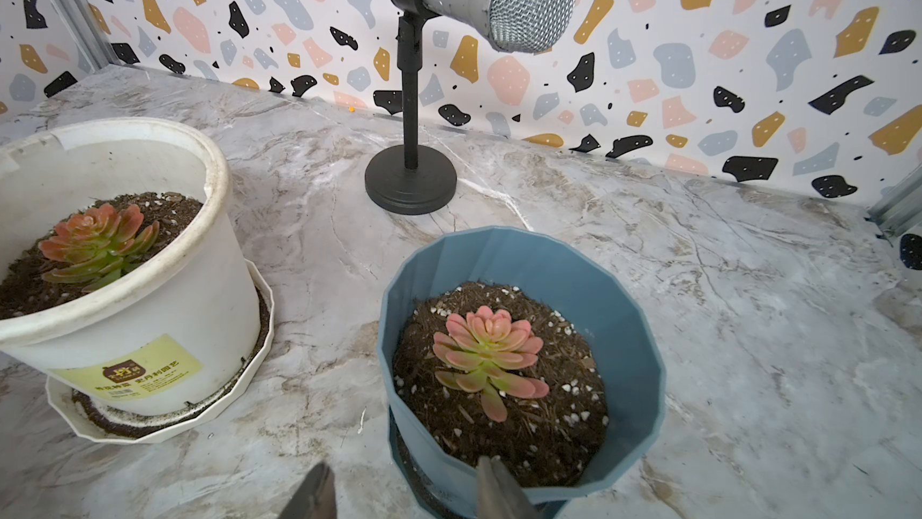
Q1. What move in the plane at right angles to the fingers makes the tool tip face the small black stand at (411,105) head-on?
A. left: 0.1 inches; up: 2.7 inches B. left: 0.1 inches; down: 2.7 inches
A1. A

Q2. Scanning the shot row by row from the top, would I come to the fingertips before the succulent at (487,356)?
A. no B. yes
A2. A

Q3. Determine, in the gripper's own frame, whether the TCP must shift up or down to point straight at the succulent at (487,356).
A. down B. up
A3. A

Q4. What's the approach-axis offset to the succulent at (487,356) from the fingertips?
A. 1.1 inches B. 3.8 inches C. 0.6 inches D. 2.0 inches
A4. B

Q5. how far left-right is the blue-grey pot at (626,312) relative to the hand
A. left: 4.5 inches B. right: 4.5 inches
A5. B

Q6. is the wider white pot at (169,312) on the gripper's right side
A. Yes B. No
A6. B

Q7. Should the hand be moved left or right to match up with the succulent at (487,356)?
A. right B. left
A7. A

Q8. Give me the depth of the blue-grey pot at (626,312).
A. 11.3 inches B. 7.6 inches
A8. B

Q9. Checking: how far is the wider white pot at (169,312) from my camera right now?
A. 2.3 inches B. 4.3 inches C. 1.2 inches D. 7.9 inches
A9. D

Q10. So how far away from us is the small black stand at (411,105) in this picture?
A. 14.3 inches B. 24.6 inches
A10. A

